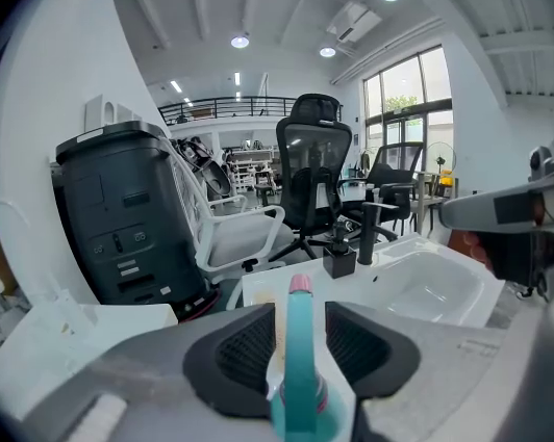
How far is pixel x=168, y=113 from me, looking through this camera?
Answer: around 4.458 metres
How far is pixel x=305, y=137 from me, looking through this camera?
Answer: around 0.766 metres
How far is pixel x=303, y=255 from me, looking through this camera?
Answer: around 1.233 metres
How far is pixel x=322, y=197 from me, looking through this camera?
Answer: around 0.918 metres
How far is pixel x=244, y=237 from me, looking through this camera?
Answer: around 0.686 metres
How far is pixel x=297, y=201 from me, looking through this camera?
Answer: around 0.942 metres
